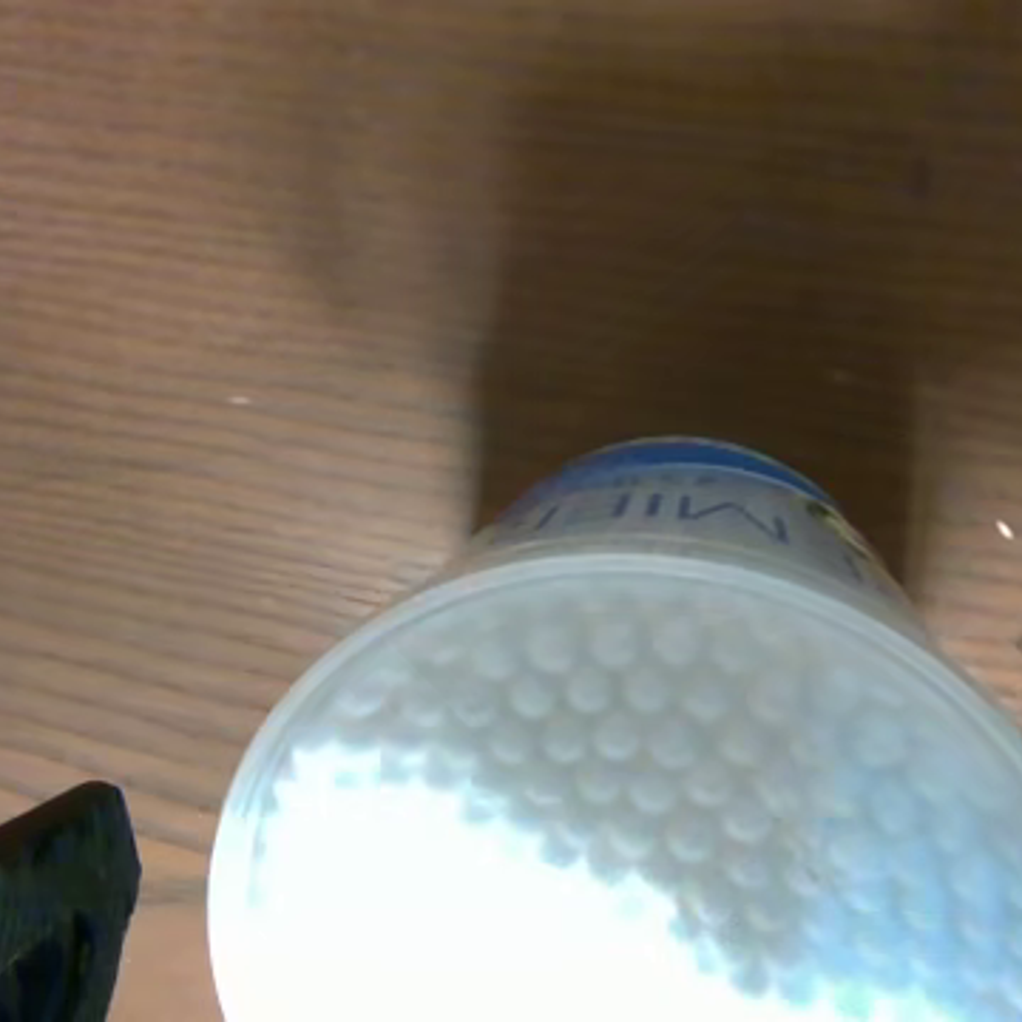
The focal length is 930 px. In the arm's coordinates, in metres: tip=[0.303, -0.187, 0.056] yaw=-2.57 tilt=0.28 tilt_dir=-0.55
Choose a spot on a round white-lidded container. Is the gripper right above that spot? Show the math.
Round white-lidded container: at (634, 793)
Spot straight below the gripper: (560, 839)
Error right in the image ≈ 0.008 m
Error up in the image ≈ 0.015 m
Image right, in the arm's axes = (cos(yaw), sin(yaw)) = (cos(-2.57), sin(-2.57)) = (-0.841, -0.541)
Image up, in the arm's axes = (-sin(yaw), cos(yaw)) = (0.541, -0.841)
Move = error right * image right + error up * image up = 0.008 * (-0.841, -0.541) + 0.015 * (0.541, -0.841) = (0.001, -0.017) m
Target = tip + move = (0.303, -0.187) + (0.001, -0.017) = (0.304, -0.204) m
Distance to move = sqrt(0.001^2 + (-0.017)^2) = 0.017 m
Lined up (within 0.02 m)? 0.017 < 0.02, so yes
